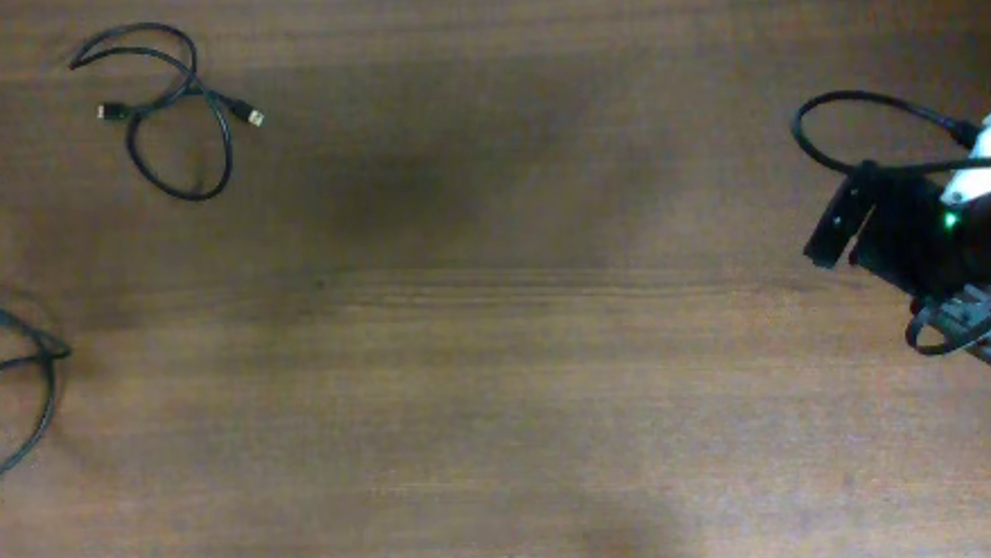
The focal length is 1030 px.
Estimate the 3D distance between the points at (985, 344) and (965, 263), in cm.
8.0
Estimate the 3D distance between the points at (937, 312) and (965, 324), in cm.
1.5
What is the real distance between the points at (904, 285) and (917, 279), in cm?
0.8
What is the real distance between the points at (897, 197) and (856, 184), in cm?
2.8
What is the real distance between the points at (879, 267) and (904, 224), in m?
0.030
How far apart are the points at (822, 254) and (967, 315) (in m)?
0.085
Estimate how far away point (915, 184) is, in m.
0.604
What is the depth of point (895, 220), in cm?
60.1
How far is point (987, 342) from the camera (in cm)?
59.7
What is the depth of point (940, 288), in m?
0.581
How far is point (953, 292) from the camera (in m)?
0.575
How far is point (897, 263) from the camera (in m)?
0.597
